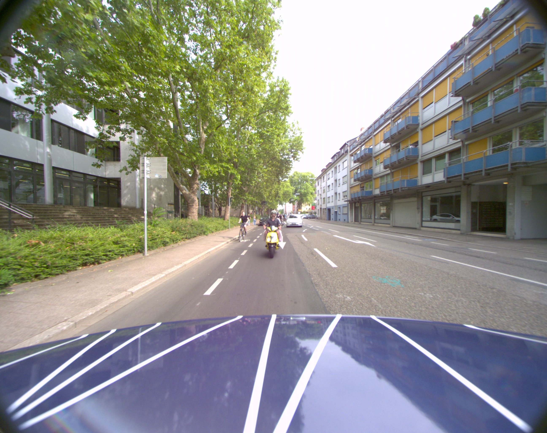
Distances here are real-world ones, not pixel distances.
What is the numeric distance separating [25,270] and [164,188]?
2030 cm

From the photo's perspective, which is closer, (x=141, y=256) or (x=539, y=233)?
(x=141, y=256)

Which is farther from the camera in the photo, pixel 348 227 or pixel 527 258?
pixel 348 227

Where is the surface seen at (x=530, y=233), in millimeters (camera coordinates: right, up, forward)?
(13691, -811, 10279)

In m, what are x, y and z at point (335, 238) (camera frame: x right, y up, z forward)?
(4.08, -1.31, 12.97)

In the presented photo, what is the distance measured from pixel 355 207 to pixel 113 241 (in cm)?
3058

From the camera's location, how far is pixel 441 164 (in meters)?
14.9

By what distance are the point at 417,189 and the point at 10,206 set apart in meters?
26.3

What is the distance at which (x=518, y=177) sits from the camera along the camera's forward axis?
10.0 m

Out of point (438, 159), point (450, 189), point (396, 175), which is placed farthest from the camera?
point (396, 175)

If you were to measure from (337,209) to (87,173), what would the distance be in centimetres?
3748

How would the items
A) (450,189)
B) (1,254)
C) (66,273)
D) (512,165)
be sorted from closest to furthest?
(1,254), (66,273), (512,165), (450,189)

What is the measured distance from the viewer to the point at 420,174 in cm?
1679

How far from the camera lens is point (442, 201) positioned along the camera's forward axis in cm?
2062

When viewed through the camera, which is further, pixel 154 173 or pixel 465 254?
pixel 465 254

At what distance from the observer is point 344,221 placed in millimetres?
35532

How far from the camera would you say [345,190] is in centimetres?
3488

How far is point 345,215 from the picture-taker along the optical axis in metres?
34.9

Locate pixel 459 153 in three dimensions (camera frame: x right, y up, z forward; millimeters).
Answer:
(12932, 4555, 13455)

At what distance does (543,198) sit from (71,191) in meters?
32.8

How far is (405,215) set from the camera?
1890cm

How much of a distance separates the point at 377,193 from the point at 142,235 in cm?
2504

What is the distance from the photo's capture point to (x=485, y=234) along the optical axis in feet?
38.8
